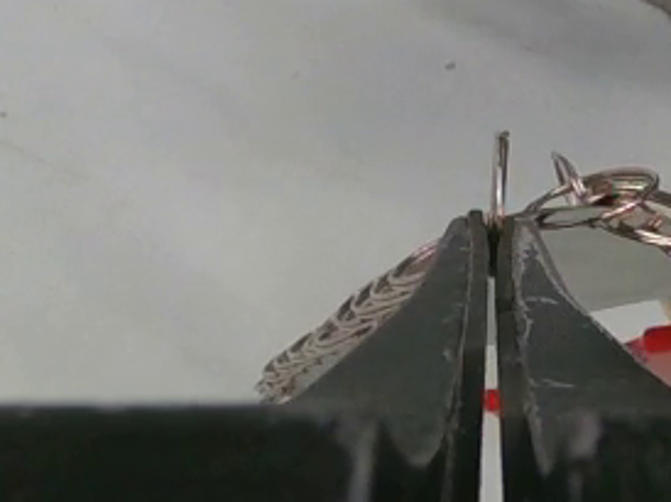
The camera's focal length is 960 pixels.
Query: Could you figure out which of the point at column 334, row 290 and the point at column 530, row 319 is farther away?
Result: the point at column 334, row 290
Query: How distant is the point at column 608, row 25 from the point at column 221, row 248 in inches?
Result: My estimate is 7.5in.
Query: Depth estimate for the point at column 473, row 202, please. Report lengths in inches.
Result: It's 15.1in away.
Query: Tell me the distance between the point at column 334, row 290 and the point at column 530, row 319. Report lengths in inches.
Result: Roughly 11.1in in a straight line.
